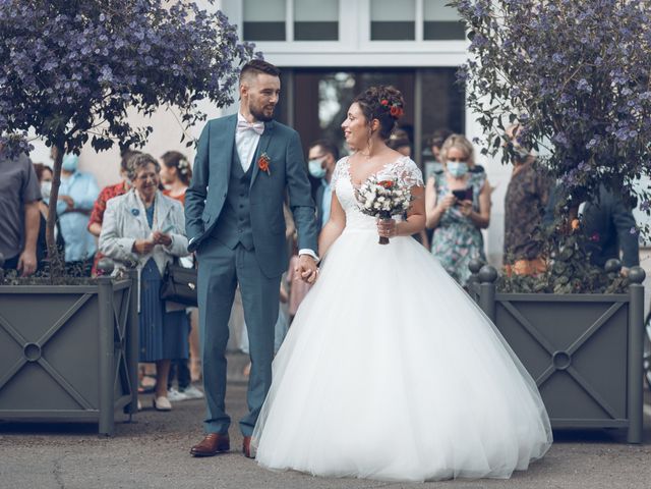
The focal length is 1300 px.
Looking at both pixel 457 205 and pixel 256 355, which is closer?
pixel 256 355

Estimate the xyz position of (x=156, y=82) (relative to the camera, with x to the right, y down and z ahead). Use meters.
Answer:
(-1.00, -0.96, 7.67)

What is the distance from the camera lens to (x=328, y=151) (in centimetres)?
1054

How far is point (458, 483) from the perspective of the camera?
20.2ft

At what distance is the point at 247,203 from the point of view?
6.85 m

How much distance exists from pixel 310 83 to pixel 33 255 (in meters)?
4.50

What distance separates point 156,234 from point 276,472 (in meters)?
2.79

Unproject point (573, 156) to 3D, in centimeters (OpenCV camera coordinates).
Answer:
(147, -52, 770)

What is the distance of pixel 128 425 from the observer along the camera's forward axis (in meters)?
8.12

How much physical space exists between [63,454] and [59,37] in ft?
7.67

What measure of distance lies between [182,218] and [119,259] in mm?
618

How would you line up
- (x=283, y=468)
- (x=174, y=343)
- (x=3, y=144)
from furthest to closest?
(x=174, y=343) > (x=3, y=144) > (x=283, y=468)

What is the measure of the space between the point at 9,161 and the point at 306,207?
9.10 feet

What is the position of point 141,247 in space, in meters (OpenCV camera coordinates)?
(-1.25, 0.02, 8.83)

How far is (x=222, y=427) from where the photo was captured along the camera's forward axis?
22.8 feet

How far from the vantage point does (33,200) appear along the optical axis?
29.0ft

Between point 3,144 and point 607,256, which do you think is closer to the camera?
point 3,144

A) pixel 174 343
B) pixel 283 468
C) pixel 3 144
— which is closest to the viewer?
pixel 283 468

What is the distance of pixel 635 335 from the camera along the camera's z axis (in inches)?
289

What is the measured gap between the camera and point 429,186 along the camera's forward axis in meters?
10.2

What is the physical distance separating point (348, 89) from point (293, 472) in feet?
24.8

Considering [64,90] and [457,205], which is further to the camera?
[457,205]

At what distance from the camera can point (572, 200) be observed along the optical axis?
796 centimetres
